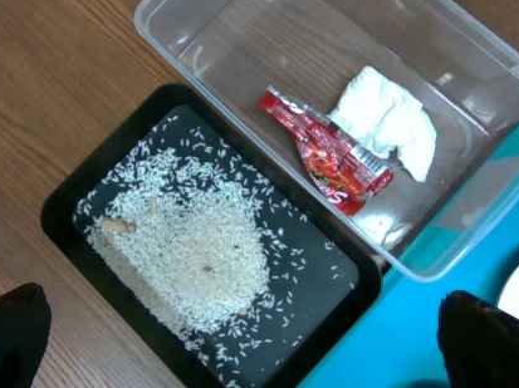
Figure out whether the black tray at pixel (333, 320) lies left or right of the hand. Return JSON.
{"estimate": "right"}
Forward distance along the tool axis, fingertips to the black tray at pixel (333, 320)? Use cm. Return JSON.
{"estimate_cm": 20.4}
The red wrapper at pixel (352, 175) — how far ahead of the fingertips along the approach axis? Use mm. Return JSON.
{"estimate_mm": 250}
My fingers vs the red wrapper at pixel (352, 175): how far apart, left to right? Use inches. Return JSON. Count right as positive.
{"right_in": 3.7}
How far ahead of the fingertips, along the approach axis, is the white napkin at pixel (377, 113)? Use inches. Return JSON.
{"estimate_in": 11.2}
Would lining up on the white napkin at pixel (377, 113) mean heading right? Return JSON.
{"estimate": true}
